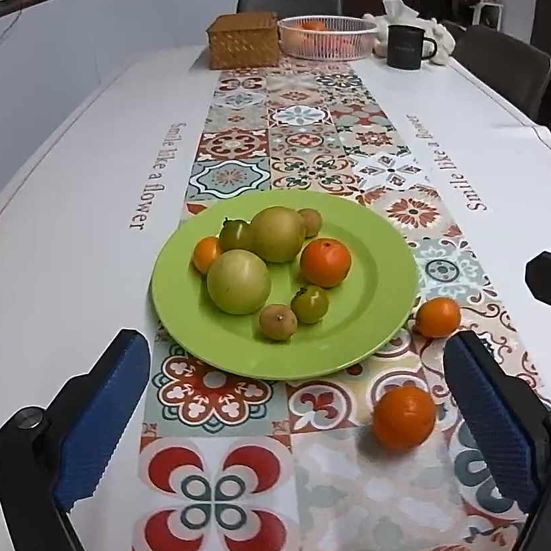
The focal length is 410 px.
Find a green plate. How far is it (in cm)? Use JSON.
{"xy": [373, 301], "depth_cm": 31.4}
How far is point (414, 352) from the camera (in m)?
0.29
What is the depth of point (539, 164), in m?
0.52
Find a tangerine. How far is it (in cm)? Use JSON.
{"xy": [403, 416], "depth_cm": 21.2}
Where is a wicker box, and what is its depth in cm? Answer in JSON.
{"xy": [240, 39], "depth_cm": 83.4}
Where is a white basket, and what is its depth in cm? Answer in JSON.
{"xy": [347, 39], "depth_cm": 88.9}
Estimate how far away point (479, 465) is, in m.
0.21
